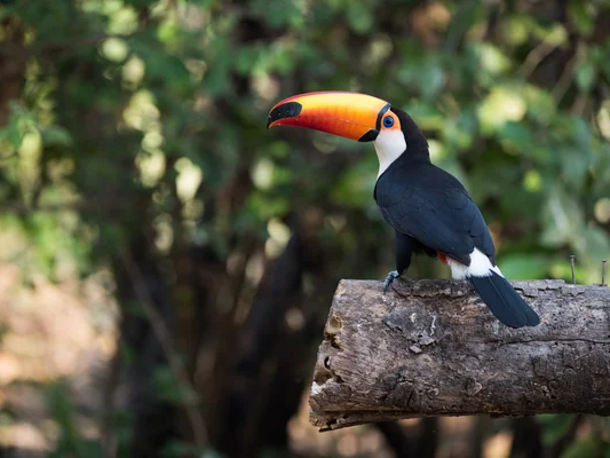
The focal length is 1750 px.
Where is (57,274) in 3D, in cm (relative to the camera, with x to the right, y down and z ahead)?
(-156, 29, 1102)

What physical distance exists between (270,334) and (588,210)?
4.49 m

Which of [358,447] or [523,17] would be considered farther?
[358,447]

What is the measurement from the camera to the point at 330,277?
40.3ft

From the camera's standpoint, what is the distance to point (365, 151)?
10.2 metres

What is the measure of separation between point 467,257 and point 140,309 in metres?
5.04

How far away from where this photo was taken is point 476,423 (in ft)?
42.2

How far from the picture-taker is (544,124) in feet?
27.6

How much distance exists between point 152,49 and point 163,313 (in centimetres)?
469

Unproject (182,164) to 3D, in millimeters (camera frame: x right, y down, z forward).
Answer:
(-702, -371, 10015)

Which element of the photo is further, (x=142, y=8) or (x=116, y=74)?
(x=116, y=74)

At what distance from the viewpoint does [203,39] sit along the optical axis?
916cm

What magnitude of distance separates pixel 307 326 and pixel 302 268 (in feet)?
1.49

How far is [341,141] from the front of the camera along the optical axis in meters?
9.38

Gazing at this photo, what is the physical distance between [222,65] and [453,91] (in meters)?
1.33

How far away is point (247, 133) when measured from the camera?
9.89 metres

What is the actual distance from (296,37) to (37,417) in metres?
4.13

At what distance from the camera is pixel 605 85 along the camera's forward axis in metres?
9.27

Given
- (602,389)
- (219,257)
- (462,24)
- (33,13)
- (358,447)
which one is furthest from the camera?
(358,447)

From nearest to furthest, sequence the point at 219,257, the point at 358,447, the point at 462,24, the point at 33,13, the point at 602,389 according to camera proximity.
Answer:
the point at 602,389 → the point at 33,13 → the point at 462,24 → the point at 219,257 → the point at 358,447

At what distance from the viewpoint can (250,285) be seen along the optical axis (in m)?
12.0

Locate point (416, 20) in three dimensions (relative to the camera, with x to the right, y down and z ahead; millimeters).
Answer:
(752, -1414, 11837)

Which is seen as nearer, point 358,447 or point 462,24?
point 462,24
